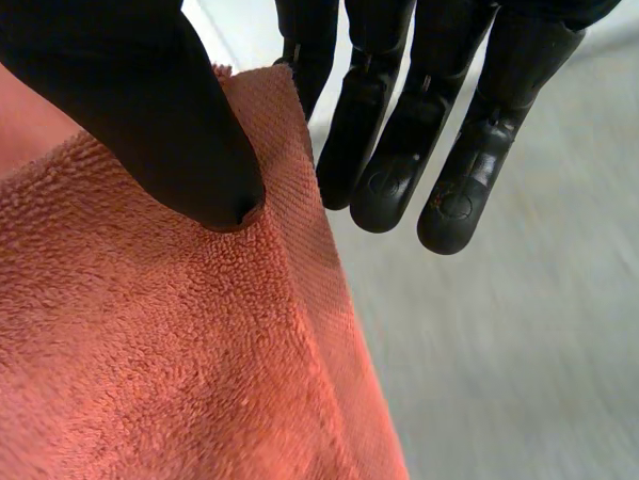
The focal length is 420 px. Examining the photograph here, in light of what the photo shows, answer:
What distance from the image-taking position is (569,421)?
488mm

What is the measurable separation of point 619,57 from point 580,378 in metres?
0.568

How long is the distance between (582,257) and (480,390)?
9.23 inches

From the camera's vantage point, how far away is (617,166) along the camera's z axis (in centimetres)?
62.8

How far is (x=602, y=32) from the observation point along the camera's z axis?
0.735 metres

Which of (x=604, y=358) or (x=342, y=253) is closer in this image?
(x=604, y=358)

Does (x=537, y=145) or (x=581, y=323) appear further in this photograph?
(x=537, y=145)

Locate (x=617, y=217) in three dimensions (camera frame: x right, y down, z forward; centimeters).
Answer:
(42.0, -3.2, 59.0)

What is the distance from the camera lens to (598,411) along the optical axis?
0.484 meters

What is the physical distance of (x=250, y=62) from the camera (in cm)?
73.4

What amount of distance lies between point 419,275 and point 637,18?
577 millimetres

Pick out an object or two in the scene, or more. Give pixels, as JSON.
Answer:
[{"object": "towel", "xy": [140, 363]}]

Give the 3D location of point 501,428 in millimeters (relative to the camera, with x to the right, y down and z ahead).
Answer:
(222, 229, 508)

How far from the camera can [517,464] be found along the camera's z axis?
484mm

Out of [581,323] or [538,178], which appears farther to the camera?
[538,178]

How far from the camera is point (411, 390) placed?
0.566 m

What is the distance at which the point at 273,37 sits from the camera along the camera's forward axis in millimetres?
704

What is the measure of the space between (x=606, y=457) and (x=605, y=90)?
570 mm
